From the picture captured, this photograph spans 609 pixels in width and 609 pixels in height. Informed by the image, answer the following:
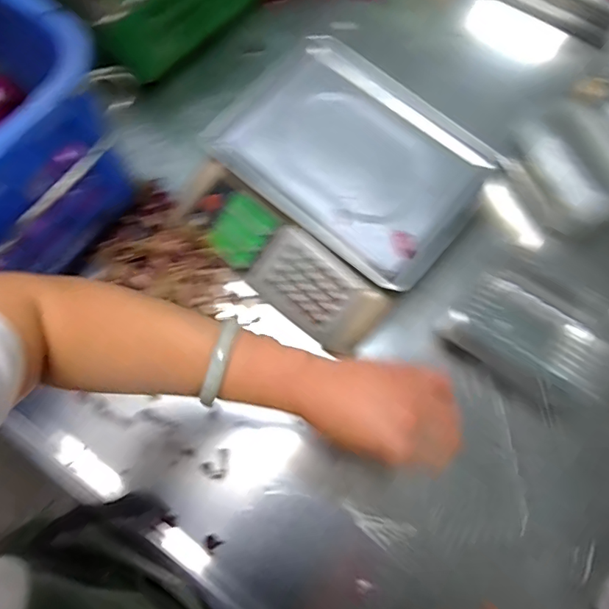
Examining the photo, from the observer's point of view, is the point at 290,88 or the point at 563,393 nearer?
the point at 563,393

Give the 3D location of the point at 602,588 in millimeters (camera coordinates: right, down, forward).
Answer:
(391, 372, 669)

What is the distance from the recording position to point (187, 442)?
25.36 inches

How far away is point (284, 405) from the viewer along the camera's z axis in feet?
1.217

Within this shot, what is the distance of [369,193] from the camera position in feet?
2.078

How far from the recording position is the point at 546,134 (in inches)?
26.96

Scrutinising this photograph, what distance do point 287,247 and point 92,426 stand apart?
1.169 feet

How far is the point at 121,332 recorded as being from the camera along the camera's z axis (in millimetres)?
329

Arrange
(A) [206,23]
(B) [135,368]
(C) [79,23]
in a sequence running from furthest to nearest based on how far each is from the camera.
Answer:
(A) [206,23]
(C) [79,23]
(B) [135,368]

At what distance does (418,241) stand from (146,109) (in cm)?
49.7

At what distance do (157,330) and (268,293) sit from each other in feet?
1.118

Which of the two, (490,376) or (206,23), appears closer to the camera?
(490,376)

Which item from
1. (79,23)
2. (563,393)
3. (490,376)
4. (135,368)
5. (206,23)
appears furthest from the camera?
(206,23)

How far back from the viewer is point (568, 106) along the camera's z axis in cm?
69.9

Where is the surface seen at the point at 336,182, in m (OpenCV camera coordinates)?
(0.043, -0.165, 0.640)

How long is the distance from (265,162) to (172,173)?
201mm

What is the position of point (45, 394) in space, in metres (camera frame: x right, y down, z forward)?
(-0.343, 0.119, 0.626)

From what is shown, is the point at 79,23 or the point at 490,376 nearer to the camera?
the point at 79,23

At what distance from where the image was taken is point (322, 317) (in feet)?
2.130

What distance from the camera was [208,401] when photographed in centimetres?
36.6

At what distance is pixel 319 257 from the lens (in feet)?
2.138

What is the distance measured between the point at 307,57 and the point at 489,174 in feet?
0.979

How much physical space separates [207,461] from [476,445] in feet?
1.192
